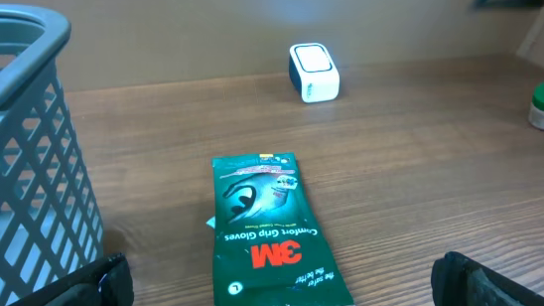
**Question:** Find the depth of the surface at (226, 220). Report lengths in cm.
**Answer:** The camera is 40.7 centimeters from the surface at (226, 220).

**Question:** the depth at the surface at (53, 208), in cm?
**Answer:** Maybe 27.1 centimeters.

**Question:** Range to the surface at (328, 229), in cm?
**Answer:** Around 45.3 centimeters.

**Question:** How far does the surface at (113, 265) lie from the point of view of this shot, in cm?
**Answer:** About 8.9 centimeters.

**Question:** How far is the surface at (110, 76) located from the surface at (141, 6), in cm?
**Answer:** I'd say 17.1 centimeters.

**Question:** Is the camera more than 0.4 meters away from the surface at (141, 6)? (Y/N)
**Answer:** Y

